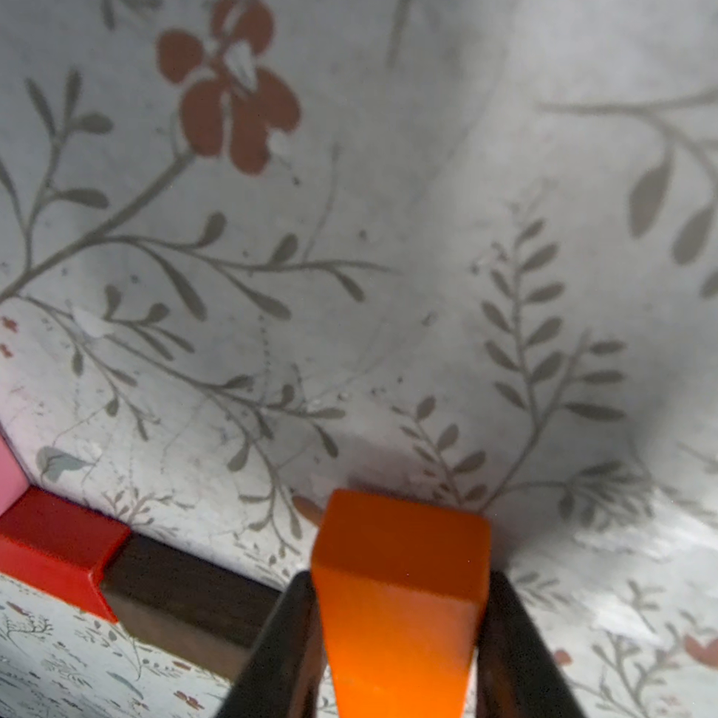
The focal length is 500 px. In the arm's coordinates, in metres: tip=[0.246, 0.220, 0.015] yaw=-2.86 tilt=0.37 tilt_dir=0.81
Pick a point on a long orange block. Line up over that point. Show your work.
Long orange block: pixel (398, 561)
Where the gripper would land: (415, 589)
Offset right in the picture ≈ -0.002 m
Offset up in the picture ≈ 0.016 m
Picture right, in the arm's axes = (cos(yaw), sin(yaw)) = (cos(-2.86), sin(-2.86)) = (-0.961, -0.278)
Picture up, in the arm's axes = (-sin(yaw), cos(yaw)) = (0.278, -0.961)
Move = offset right × picture right + offset up × picture up = -0.002 × (-0.961, -0.278) + 0.016 × (0.278, -0.961) = (0.006, -0.015) m
New position = tip + move = (0.246, 0.220) + (0.006, -0.015) = (0.252, 0.205) m
Length of the move = √(0.006² + (-0.015)²) = 0.016 m
Lined up to begin with (within 0.02 m)? 0.016 < 0.02, so yes
